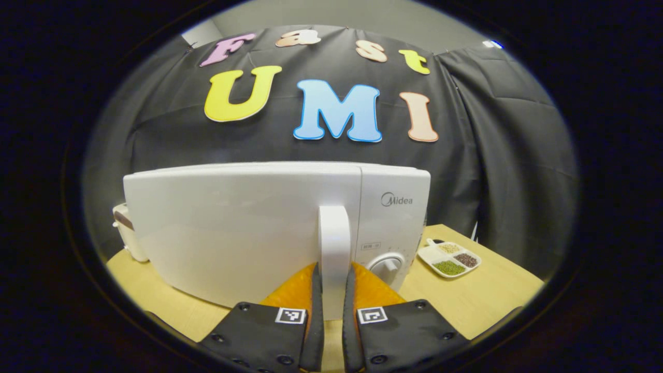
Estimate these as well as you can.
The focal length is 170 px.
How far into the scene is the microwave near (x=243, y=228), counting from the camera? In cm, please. 13.0 cm
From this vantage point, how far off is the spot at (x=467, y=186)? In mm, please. 675 mm
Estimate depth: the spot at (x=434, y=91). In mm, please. 676 mm
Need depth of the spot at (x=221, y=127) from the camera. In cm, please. 51.4 cm
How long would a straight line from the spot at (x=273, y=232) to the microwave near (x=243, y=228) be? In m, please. 0.028 m
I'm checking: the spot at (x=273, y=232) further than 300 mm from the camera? no
